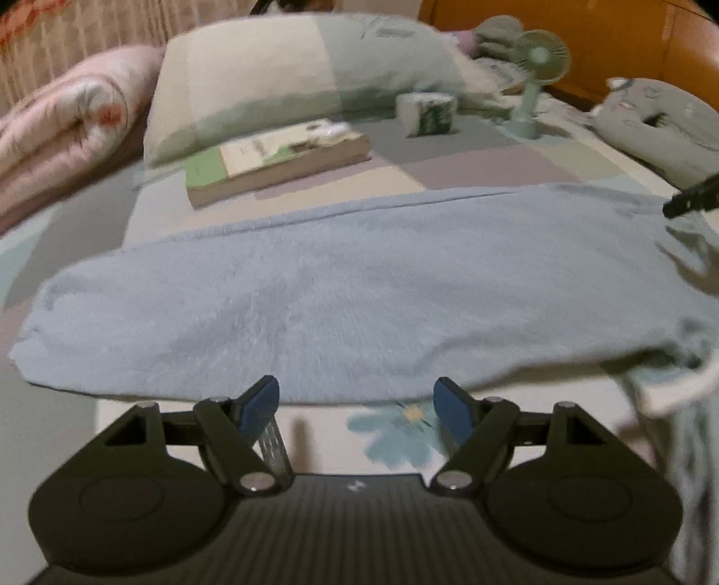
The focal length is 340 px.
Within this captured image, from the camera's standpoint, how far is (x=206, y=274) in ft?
0.901

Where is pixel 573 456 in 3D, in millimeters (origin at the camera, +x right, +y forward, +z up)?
(49, 58, -35)

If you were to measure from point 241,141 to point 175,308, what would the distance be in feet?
1.090

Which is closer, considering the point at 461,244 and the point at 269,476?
the point at 269,476

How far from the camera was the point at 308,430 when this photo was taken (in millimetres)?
183

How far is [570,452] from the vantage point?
6.0 cm

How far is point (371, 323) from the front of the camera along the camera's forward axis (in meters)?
0.228

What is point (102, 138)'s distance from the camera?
0.454 m

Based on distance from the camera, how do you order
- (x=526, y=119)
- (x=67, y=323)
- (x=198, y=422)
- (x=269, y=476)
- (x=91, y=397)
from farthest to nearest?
(x=526, y=119), (x=67, y=323), (x=91, y=397), (x=198, y=422), (x=269, y=476)

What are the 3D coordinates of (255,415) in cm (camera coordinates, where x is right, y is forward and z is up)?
(-3.8, 11.7, -4.2)

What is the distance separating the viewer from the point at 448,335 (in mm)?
214

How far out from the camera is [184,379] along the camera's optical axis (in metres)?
0.204

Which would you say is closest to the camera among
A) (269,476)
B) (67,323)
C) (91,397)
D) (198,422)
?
(269,476)

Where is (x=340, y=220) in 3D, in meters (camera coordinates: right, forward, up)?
(-0.015, 0.315, 0.080)

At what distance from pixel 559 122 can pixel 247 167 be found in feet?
2.174

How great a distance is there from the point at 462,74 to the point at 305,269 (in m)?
0.524

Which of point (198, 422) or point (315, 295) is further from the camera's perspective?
point (315, 295)

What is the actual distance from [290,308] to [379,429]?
0.360 feet

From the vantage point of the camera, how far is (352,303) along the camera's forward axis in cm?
24.2

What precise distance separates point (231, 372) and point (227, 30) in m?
0.653

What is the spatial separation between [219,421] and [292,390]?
114mm

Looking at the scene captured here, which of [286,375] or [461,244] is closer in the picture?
[286,375]

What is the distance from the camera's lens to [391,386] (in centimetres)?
19.6
